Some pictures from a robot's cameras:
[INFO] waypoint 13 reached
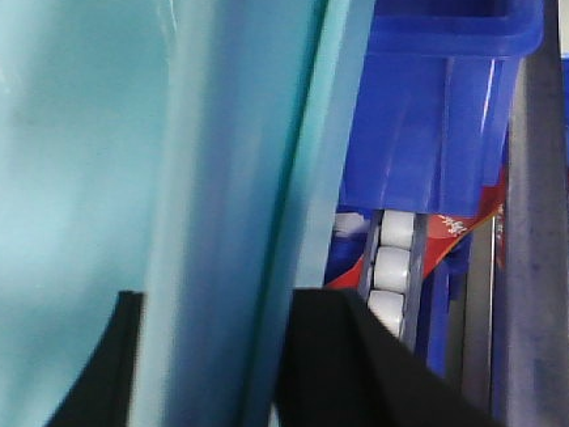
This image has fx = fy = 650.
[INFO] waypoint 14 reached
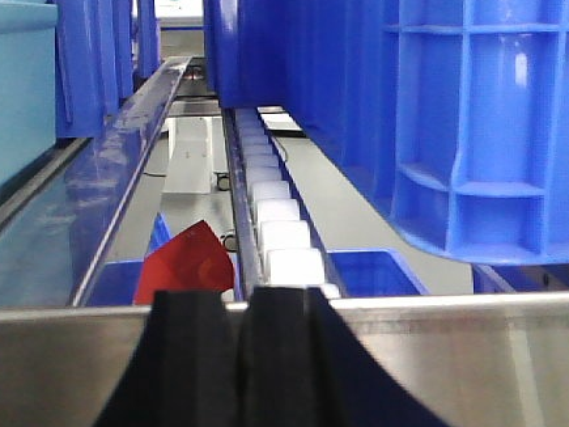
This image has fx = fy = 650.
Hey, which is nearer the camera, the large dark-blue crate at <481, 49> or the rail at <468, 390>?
The rail
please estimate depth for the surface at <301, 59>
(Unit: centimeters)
53.8 centimetres
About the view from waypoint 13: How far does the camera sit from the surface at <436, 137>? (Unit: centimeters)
39.9 centimetres
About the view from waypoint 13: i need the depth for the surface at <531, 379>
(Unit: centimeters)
37.7 centimetres
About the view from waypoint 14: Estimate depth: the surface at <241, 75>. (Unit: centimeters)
66.4 centimetres
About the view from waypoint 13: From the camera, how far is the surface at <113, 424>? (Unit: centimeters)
7.7 centimetres
